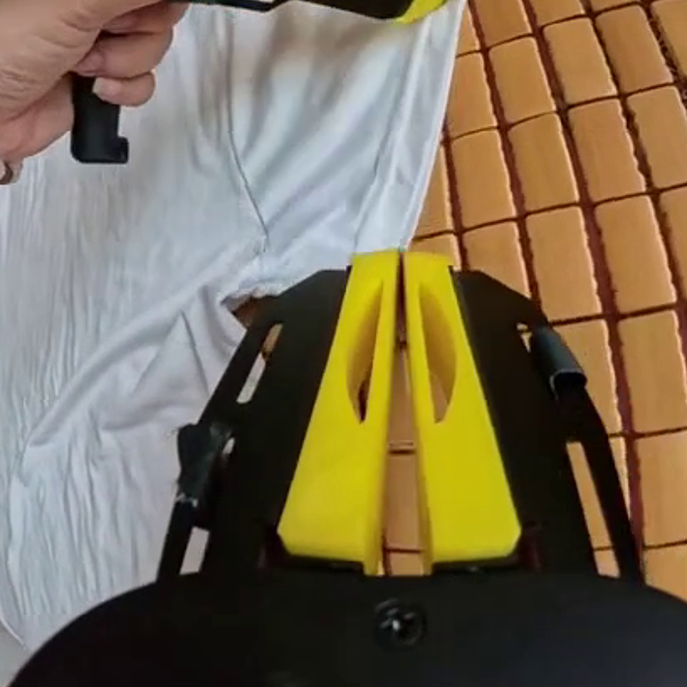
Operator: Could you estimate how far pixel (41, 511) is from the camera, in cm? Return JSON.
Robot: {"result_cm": 34.3}
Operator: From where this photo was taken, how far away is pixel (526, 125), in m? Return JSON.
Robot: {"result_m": 0.155}
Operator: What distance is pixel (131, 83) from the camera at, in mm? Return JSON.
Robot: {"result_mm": 160}
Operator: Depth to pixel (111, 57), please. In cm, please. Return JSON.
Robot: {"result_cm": 14.4}
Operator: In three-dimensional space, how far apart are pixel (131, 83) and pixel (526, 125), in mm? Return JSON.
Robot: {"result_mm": 158}
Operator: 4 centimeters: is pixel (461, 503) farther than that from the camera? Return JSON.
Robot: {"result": true}
